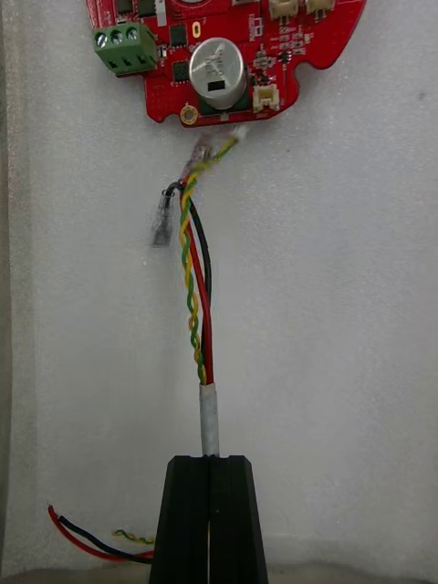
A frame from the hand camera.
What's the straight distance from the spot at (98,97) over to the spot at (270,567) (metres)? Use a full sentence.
From the spot at (98,97) to the spot at (270,567) it is 0.216 m.
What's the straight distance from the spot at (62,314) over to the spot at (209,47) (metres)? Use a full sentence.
From the spot at (62,314) to the spot at (209,47) it is 0.107 m.
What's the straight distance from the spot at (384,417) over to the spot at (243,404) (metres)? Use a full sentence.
From the spot at (384,417) to the spot at (243,404) it is 0.062 m.
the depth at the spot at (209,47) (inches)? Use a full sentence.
The depth of the spot at (209,47) is 4.0 in.
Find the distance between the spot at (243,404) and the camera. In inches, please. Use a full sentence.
From the viewpoint of this photo, the spot at (243,404) is 6.0 in away.
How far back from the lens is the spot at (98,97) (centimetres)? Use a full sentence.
From where the picture was taken, the spot at (98,97) is about 12.6 cm away.
